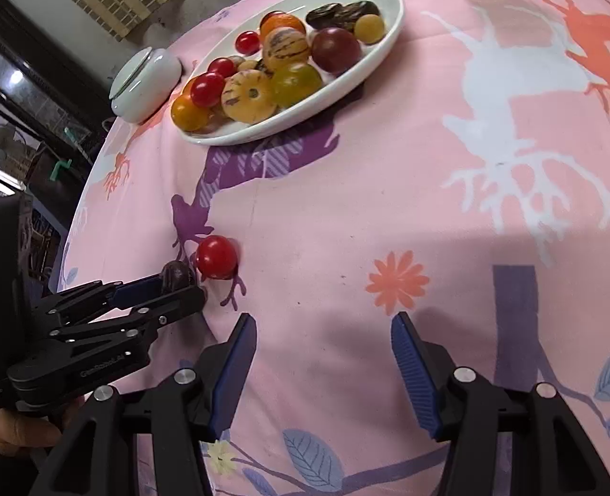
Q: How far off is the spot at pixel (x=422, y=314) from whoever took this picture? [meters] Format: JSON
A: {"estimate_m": 0.134}
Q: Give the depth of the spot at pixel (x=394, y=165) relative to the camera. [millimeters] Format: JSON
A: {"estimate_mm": 166}
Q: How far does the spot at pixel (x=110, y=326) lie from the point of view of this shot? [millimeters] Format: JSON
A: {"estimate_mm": 129}
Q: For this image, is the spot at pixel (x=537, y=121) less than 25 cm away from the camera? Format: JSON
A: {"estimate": true}
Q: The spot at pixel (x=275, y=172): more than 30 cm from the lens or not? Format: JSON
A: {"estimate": false}
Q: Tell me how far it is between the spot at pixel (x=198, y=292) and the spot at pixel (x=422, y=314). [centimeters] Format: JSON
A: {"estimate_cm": 14.4}
